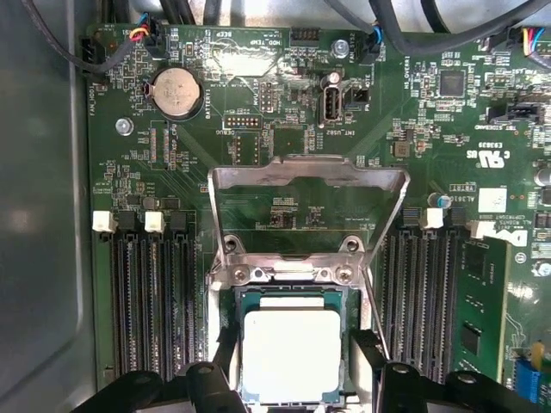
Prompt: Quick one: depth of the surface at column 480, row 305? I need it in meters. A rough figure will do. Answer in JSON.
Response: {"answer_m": 0.14}

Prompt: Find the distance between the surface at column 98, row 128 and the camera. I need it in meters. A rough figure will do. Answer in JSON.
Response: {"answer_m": 0.15}

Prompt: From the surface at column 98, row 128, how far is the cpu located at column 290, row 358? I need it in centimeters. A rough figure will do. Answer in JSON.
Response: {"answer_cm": 13}

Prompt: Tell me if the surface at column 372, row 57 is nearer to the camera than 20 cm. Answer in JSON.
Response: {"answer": true}

